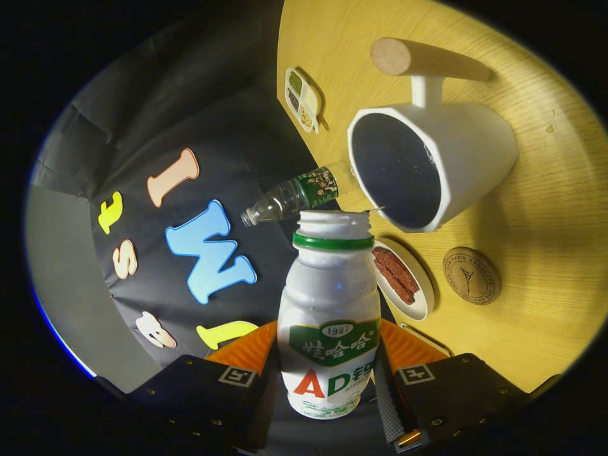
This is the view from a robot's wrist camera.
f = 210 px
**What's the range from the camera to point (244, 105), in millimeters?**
about 692 mm

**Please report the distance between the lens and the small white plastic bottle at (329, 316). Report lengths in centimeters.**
about 8.5 cm

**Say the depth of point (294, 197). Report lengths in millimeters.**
about 305 mm

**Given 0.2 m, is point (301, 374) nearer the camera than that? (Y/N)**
Y

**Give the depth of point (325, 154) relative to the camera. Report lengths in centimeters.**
about 48.2 cm

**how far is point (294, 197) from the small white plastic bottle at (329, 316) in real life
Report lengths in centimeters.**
about 24.2 cm

